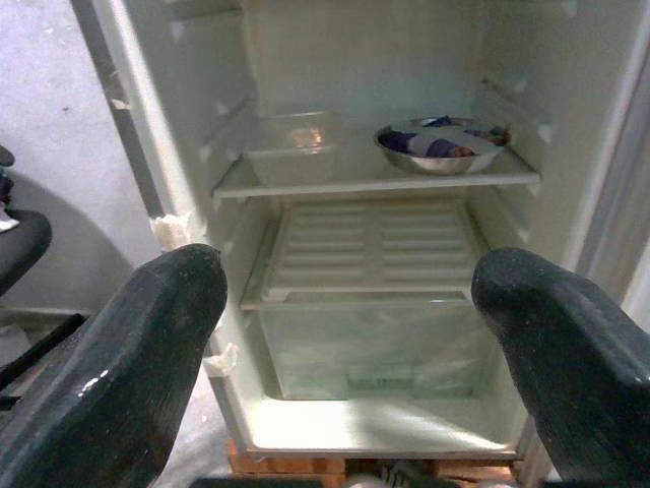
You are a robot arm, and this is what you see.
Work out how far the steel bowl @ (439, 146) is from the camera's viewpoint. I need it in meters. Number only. 0.475
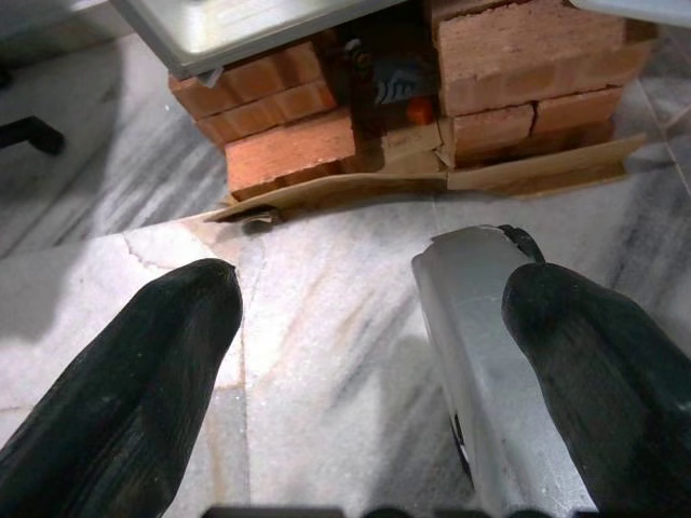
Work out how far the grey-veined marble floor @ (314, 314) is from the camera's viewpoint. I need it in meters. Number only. 0.606
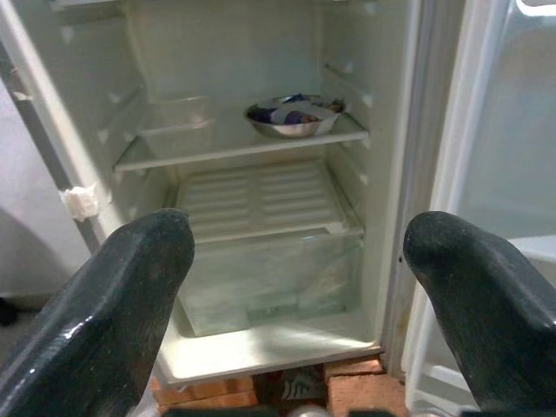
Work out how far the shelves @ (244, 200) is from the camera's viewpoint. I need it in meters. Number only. 0.696
